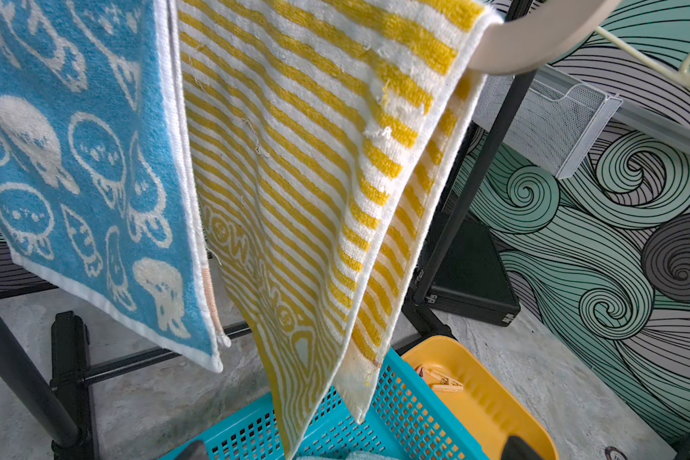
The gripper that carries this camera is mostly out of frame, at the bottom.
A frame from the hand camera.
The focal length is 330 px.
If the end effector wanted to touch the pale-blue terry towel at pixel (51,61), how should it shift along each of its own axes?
left 16.5 cm, then up 9.6 cm, then forward 14.6 cm

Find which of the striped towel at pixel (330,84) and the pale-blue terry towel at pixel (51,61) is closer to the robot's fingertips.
the striped towel

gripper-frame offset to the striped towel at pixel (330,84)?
left 1.4 cm, then up 8.5 cm, then forward 14.3 cm

